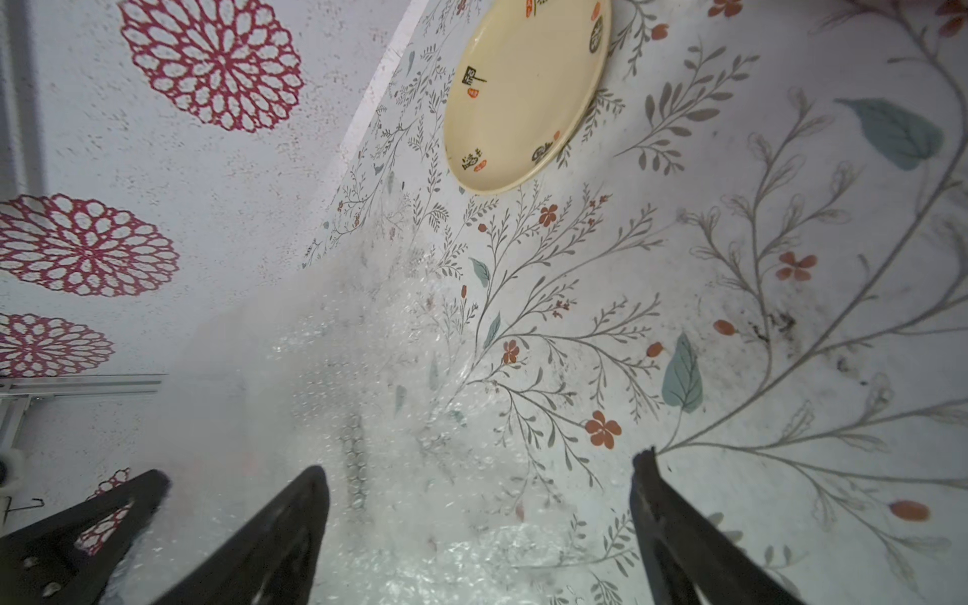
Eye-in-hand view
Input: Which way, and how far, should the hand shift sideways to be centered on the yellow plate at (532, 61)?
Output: Right: 1.5 in.
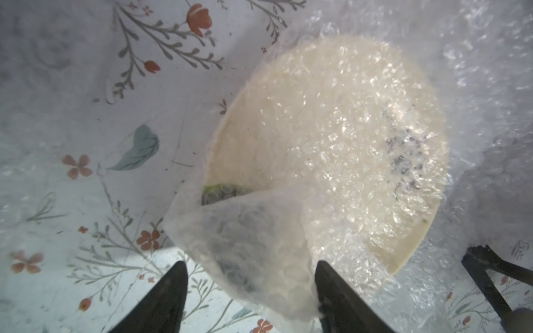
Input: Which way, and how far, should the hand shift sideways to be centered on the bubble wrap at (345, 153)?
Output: Right: 2.2 in.
